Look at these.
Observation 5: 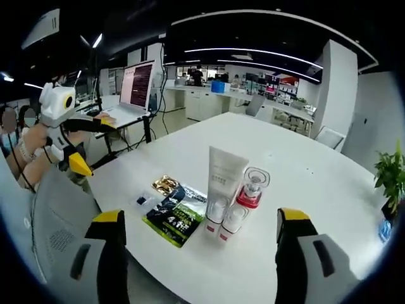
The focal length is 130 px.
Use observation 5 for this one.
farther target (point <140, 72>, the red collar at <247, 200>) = point <140, 72>
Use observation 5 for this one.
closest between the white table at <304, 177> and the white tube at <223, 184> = white tube
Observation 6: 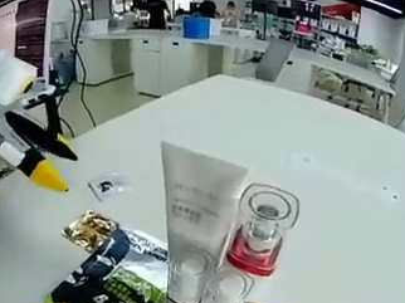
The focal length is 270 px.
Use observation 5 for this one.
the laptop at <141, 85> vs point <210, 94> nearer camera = laptop at <141, 85>
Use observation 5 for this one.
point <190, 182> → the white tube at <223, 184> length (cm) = 20.1
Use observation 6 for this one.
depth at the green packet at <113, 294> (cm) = 24.4
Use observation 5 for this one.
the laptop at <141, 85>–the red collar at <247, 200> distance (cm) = 59.0
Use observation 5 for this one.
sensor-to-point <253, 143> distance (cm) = 62.4
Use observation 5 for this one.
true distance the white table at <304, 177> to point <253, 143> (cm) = 29.9
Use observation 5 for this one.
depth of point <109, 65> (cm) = 345.8
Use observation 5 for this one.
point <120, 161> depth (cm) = 44.3
